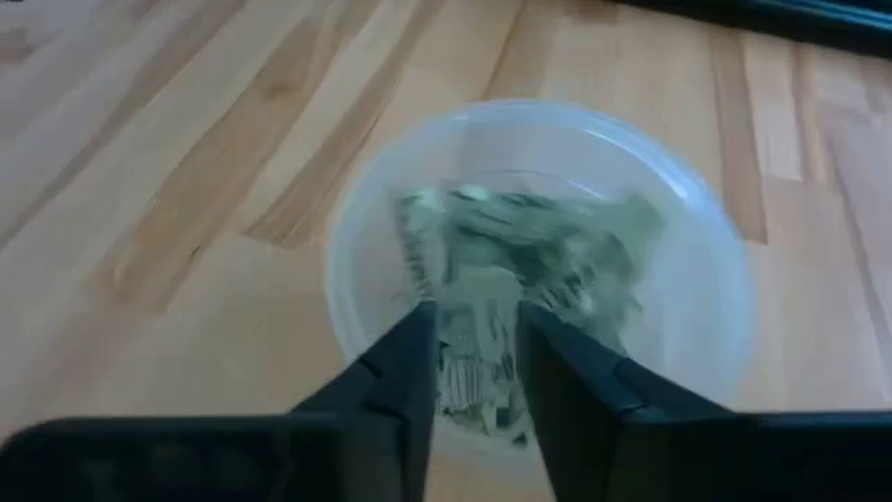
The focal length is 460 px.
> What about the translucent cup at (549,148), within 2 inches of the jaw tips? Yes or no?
No
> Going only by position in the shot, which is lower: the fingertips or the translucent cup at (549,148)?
The fingertips
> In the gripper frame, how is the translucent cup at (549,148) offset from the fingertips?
1.0 inches to the right, 1.3 inches up, 2.4 inches forward
